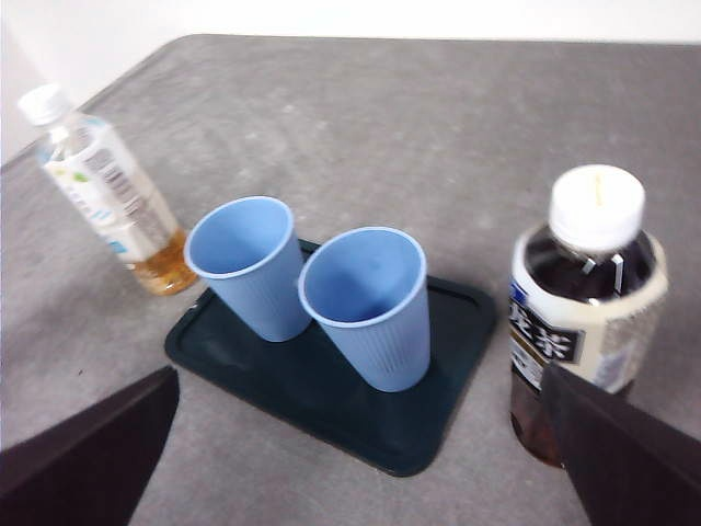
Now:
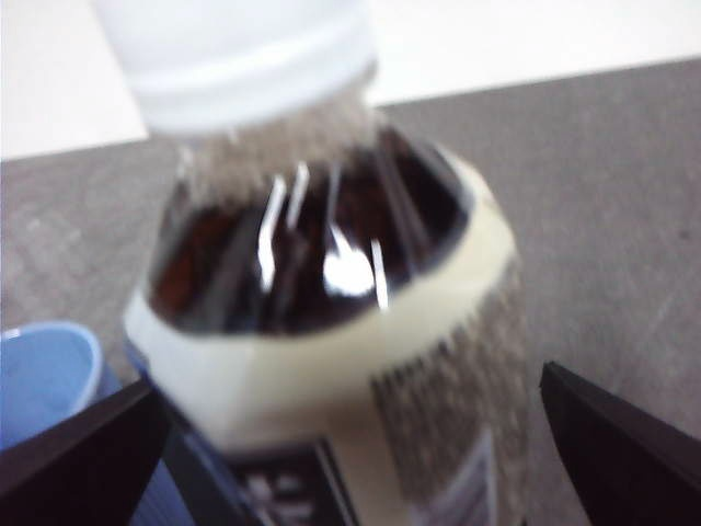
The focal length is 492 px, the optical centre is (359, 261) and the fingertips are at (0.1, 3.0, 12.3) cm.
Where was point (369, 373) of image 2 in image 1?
[606, 317]
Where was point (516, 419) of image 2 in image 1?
[645, 338]
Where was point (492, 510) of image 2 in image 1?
[625, 365]
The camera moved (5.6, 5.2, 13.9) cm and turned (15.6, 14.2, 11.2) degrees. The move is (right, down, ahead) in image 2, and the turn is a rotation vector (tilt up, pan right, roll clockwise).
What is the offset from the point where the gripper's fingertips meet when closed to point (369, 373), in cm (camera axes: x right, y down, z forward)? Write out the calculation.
In image 1: (606, 317)
Lens distortion: small
Without the rotation = (606, 317) rotated by (-15.6, -14.2, -11.2) degrees = (495, 411)
Shift in x = 495 - 369 = 126 px
Pixels from centre = 495 - 359 = 136 px
Depth = (focal length * move right - pixels from centre * move ahead) / shift = (492 * 5.6 - 136 * 13.9) / 126 = (2755.2 - 1890.4) / 126 = 864.8 / 126 = 6.9 cm
Right of the camera = (x - centre x) * depth / focal length = (369 - 359) * 6.9 / 492 = 0.1 cm
Down from the camera = (y - centre y) * depth / focal length = (373 - 261) * 6.9 / 492 = 1.6 cm
From the fingertips = (right, down, depth) - fingertips = (0.1, 1.6, 6.9) - (0.1, 3.0, 12.3) = (0.0, -1.4, -5.4) cm
Between the fingers? no
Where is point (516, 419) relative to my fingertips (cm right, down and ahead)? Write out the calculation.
In image 1: (645, 338)
Lens distortion: small, but the shift is too small to rely on once the turn is undone
Depth by eye ~ 12.2 cm
Right of the camera = (x - centre x) * depth / focal length = (516 - 359) * 12.2 / 492 = 3.9 cm
Down from the camera = (y - centre y) * depth / focal length = (419 - 261) * 12.2 / 492 = 3.9 cm
From the fingertips = (right, down, depth) - fingertips = (3.9, 3.9, 12.2) - (0.1, 3.0, 12.3) = (3.8, 0.9, -0.1) cm
Between the fingers? maybe
